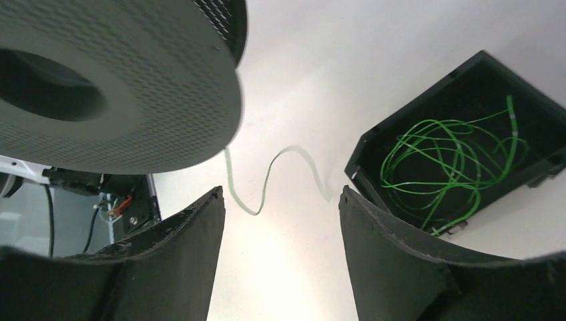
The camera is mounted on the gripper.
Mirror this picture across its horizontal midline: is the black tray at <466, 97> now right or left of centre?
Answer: right
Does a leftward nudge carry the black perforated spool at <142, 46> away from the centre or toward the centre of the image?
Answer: away from the centre
